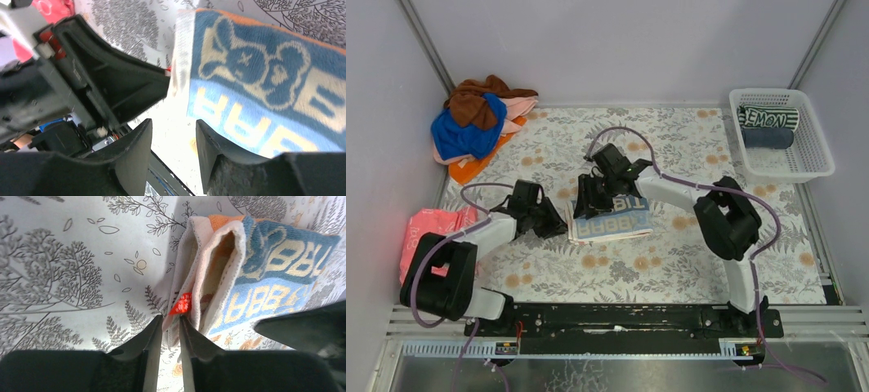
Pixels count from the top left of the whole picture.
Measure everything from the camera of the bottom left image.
- How far must the fingertips go to be at the folded towel located at 269,290?
- 146 mm
- How far is the tag located at 181,305 displaced sideways from the gripper fingers?
- Right: 9 mm
